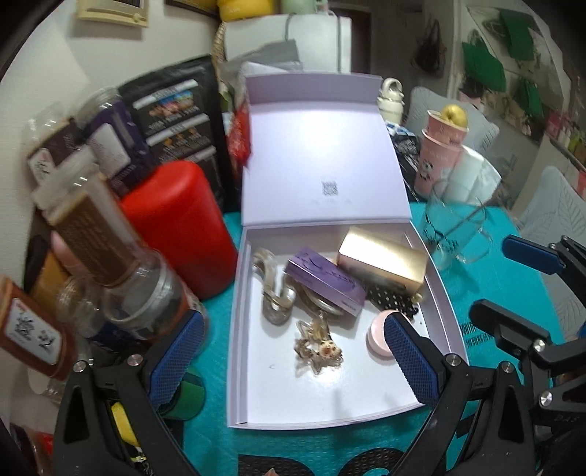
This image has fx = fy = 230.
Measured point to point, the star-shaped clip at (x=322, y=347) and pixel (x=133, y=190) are 24.7 centimeters apart.
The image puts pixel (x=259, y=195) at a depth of 27.8 centimeters.
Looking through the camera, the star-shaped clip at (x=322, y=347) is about 19.6 centimeters away.
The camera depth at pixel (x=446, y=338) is 18.6 centimeters.
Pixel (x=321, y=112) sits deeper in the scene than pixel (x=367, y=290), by 5.8 centimeters.
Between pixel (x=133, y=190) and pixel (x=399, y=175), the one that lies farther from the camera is pixel (x=399, y=175).
